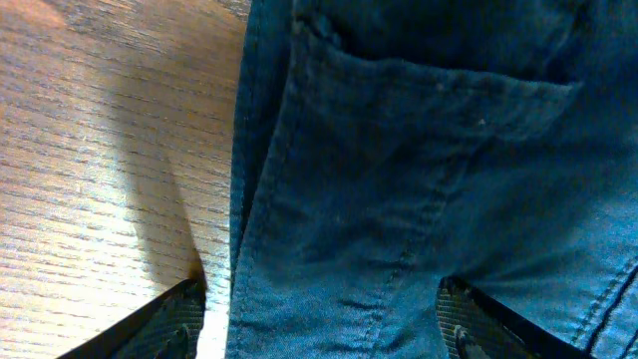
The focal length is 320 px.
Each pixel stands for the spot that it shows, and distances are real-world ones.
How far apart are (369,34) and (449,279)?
69mm

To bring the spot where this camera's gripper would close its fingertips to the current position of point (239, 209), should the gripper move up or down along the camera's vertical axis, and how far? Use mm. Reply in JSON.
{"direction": "up", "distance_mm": 26}

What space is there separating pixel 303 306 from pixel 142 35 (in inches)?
3.28

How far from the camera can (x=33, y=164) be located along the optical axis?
78 millimetres

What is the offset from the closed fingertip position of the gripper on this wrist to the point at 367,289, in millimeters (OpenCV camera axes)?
(15, 0, 4)

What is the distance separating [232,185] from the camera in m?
0.085

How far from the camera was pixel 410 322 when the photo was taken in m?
0.105

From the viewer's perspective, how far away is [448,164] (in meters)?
0.088

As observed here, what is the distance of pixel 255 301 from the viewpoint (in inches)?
3.80

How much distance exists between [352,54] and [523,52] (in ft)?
0.143

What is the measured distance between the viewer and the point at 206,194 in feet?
0.280

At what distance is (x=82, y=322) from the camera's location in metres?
0.096

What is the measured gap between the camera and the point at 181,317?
0.081 meters

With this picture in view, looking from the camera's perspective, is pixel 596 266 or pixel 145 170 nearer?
pixel 145 170

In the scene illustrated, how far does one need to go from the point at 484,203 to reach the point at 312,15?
6.9 cm

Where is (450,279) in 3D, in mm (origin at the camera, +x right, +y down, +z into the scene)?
(36, 28, 92)

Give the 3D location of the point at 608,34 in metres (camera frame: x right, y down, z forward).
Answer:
(0.072, -0.036, 0.080)

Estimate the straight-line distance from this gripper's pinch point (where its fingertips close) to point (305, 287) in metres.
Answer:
0.004

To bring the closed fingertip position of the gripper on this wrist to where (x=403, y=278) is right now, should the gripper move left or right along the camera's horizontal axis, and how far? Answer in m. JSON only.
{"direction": "right", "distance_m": 0.026}

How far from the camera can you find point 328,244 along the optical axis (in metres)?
0.092

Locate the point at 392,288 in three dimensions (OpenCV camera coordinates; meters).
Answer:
(0.022, 0.034, 0.100)

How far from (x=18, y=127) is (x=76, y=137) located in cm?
1.2

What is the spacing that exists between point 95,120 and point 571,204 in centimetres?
13.1
